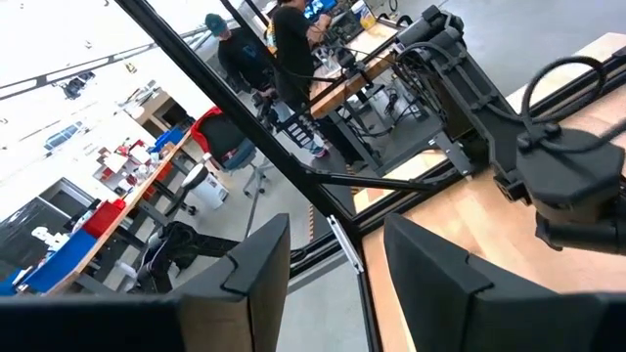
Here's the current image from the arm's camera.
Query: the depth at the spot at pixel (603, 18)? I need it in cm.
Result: roughly 210.1 centimetres
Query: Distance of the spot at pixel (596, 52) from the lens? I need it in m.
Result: roughly 0.722 metres
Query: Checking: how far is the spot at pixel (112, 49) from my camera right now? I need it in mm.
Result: roughly 4018 millimetres
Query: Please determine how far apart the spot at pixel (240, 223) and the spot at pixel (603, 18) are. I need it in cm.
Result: roughly 360.1 centimetres
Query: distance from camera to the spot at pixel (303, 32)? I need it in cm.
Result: roughly 204.1 centimetres
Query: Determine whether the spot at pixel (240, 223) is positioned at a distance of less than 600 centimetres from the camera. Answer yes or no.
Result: yes
